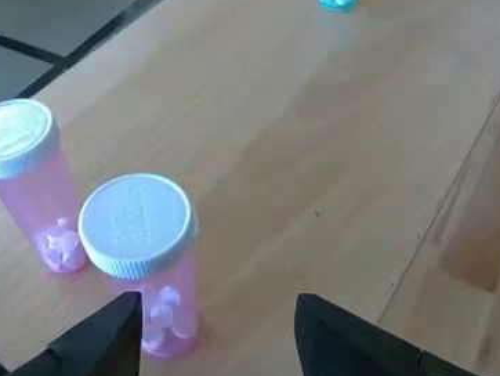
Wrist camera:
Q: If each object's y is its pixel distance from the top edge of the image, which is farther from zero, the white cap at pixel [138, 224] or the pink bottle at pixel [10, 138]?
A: the white cap
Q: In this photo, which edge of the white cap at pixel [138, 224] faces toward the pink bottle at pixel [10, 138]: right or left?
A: left
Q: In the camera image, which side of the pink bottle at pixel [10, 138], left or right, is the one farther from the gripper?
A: left
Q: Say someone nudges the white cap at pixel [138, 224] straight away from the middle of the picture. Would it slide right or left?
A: left
